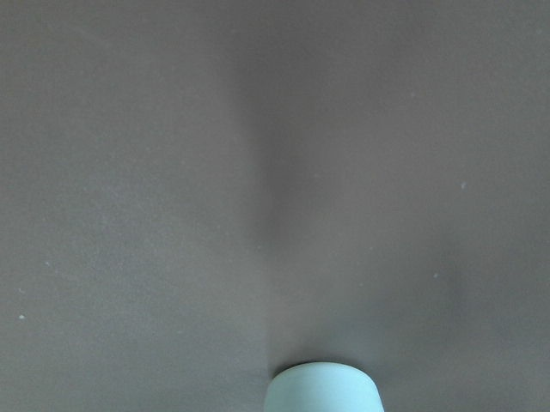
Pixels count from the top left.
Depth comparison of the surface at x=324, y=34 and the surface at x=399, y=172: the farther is the surface at x=399, y=172.
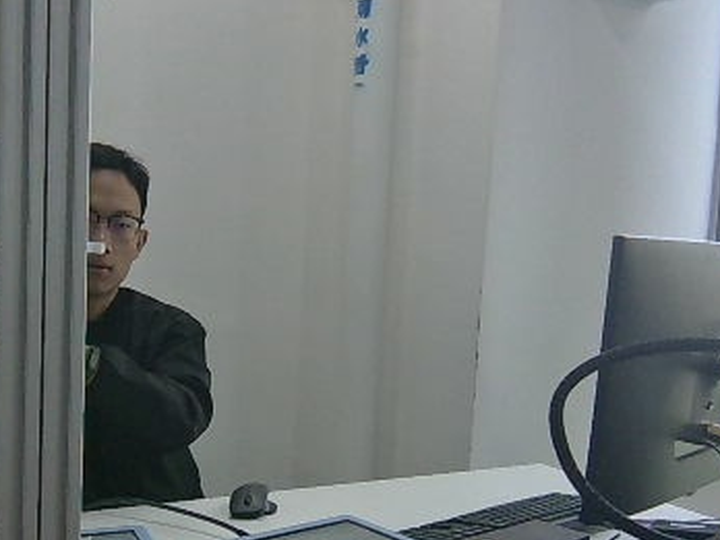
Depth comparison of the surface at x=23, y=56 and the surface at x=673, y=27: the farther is the surface at x=673, y=27.
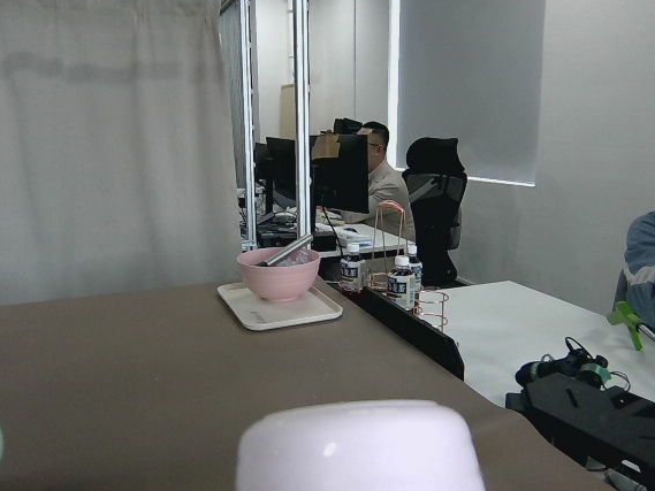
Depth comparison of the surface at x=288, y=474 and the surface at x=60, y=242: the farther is the surface at x=60, y=242.
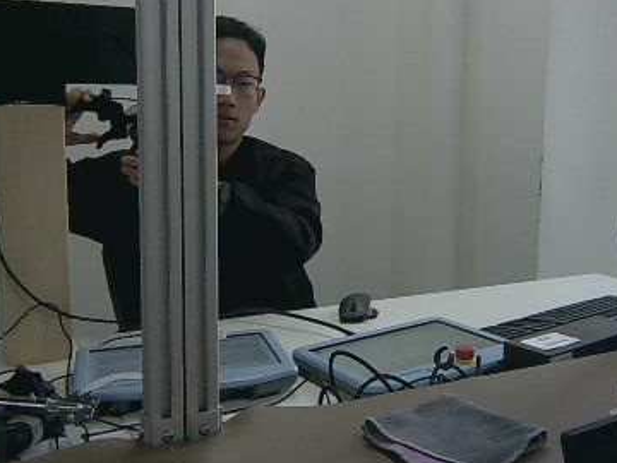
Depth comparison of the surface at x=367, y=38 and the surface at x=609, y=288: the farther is the surface at x=367, y=38.
